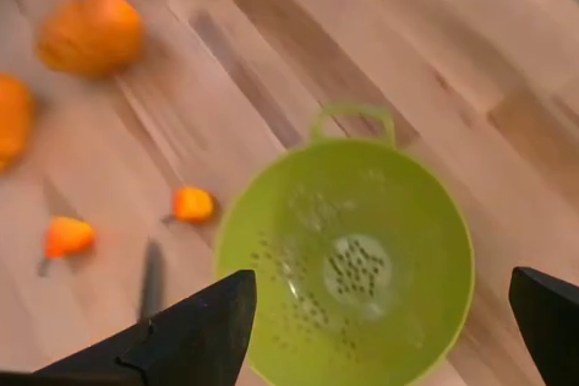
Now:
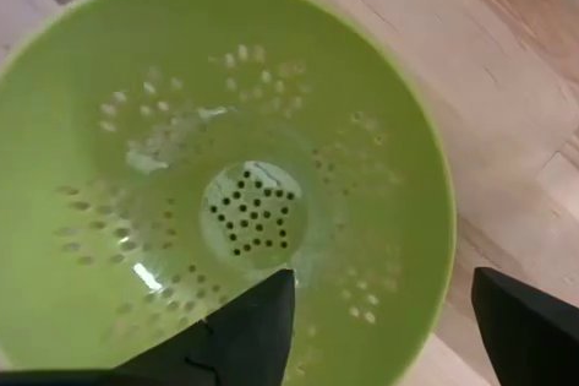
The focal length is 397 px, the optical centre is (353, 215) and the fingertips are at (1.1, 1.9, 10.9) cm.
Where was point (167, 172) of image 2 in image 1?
[310, 233]
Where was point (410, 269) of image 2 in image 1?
[445, 317]
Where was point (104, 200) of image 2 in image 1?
[275, 243]
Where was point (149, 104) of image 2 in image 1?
[314, 195]
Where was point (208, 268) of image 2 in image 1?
[321, 297]
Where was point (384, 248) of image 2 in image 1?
[433, 303]
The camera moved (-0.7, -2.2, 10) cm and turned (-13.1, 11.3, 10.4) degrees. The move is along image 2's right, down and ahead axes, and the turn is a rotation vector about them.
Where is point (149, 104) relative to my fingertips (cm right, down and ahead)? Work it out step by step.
Match in image 1: (314, 195)
Lens distortion: small
Corrected for the turn = (314, 195) rotated by (13.1, -11.3, -10.4) degrees = (217, 114)
Shift in x = 217 − 149 = 68 px
Pixels from centre = 217 − 353 = -136 px
Depth = (focal length × move right − pixels from centre × move ahead) ÷ shift = (397 × (-0.7) − (-136) × 10) ÷ 68 = (-277.9 − (-1360)) ÷ 68 = 1082.1 ÷ 68 = 15.9 cm
Right of the camera = (x − centre x) × depth ÷ focal length = (149 − 353) × 15.9 ÷ 397 = -8.2 cm
Down from the camera = (y − centre y) × depth ÷ focal length = (104 − 215) × 15.9 ÷ 397 = -4.4 cm
Offset = (right, down, depth) − fingertips = (-8.2, -4.4, 15.9) − (1.1, 1.9, 10.9) = (-9.3, -6.3, 5.0) cm
Would the fingertips close on that exact spot? no
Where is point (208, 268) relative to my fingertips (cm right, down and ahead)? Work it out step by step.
Match in image 1: (321, 297)
Lens distortion: small
Corrected for the turn = (321, 297) rotated by (13.1, -11.3, -10.4) degrees = (249, 218)
Shift in y = 218 − 268 = -50 px
Pixels from centre = 218 − 215 = 3 px
Depth = (focal length × move down − pixels from centre × move ahead) ÷ shift = (397 × (-2.2) − 3 × 10) ÷ (-50) = (-873.4 − 30) ÷ (-50) = -903.4 ÷ (-50) = 18.1 cm
Right of the camera = (x − centre x) × depth ÷ focal length = (208 − 353) × 18.1 ÷ 397 = -6.6 cm
Down from the camera = (y − centre y) × depth ÷ focal length = (268 − 215) × 18.1 ÷ 397 = 2.4 cm
Offset = (right, down, depth) − fingertips = (-6.6, 2.4, 18.1) − (1.1, 1.9, 10.9) = (-7.7, 0.5, 7.2) cm
Would the fingertips close on that exact spot? no
